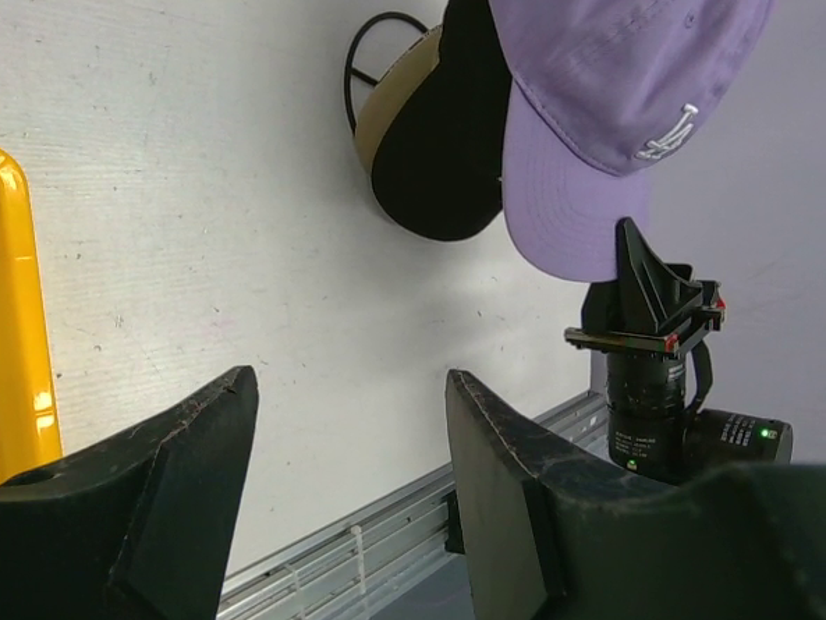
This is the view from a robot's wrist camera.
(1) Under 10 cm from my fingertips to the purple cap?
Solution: no
